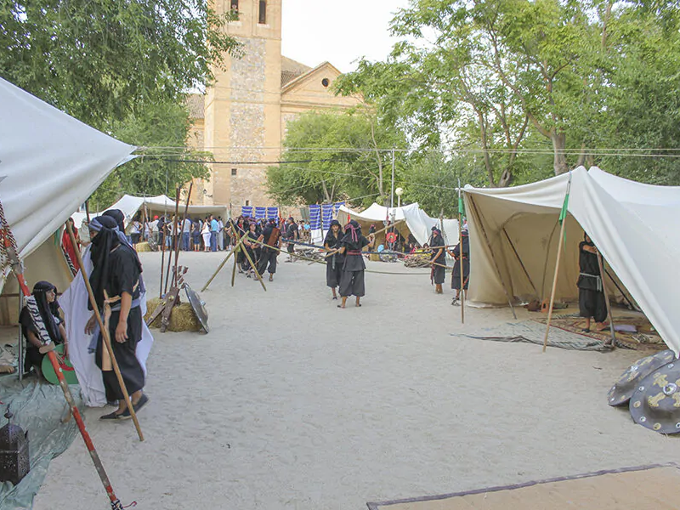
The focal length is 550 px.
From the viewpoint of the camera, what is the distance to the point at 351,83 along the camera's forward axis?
18.9 m

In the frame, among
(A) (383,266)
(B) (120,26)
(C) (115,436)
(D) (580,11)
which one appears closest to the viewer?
(C) (115,436)

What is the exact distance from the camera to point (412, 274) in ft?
56.2

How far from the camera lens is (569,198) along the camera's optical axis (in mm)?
6978

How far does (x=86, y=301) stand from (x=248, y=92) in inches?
1681

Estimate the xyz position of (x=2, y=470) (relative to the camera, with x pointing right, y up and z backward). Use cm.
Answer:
(-201, -129, -331)

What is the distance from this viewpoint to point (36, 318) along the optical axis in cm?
300

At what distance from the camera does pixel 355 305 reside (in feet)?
35.1

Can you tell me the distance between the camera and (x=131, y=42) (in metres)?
8.57

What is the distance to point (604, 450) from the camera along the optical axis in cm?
398

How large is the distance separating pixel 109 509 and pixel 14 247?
1.54m

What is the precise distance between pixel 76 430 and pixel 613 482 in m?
3.76

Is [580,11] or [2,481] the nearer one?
[2,481]

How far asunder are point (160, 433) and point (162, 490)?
2.93 feet

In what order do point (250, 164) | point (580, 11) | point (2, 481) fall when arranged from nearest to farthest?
point (2, 481) < point (580, 11) < point (250, 164)

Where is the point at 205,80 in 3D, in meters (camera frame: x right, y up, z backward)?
(-2.64, 3.43, -10.86)

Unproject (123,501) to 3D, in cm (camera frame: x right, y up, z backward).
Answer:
(-123, -140, -315)

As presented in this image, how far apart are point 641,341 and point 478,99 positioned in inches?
467

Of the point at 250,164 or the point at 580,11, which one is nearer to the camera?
the point at 580,11

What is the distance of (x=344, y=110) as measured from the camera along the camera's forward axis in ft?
141

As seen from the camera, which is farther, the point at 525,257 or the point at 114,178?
the point at 114,178

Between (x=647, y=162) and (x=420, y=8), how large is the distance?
26.5 feet

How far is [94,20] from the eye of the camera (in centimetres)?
810
